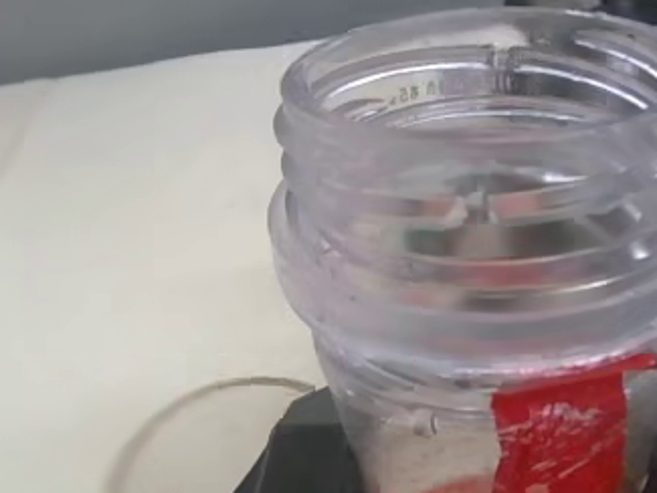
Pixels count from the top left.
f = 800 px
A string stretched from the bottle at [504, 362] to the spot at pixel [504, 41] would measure 1.3in.
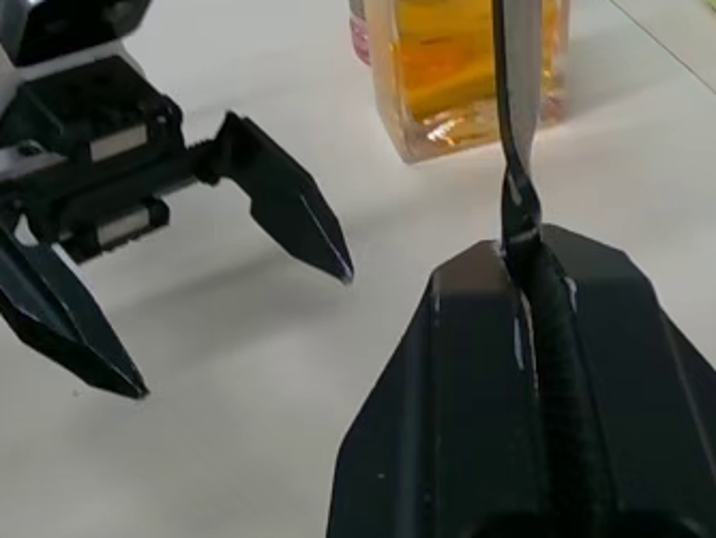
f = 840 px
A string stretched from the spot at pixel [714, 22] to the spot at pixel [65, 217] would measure 15.1in.
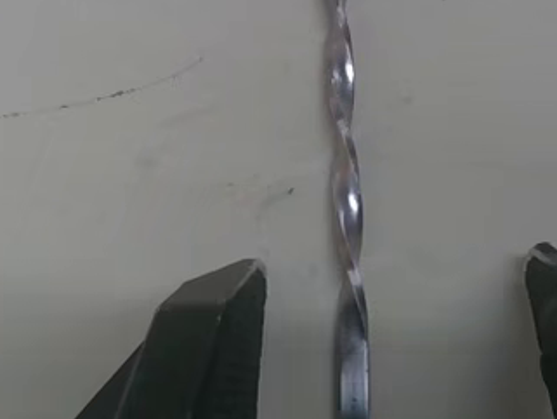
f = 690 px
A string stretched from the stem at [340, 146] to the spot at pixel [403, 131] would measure 0.4in.
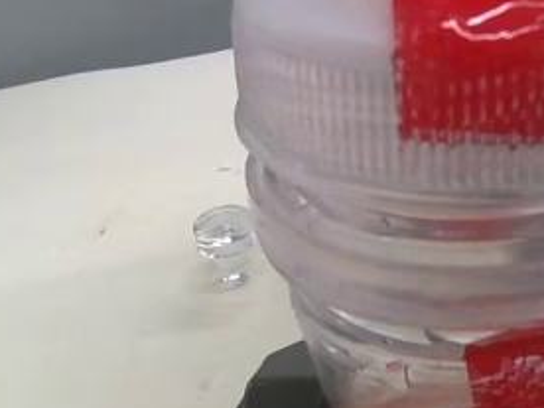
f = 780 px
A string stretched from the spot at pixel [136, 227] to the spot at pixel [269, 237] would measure 14.7in.
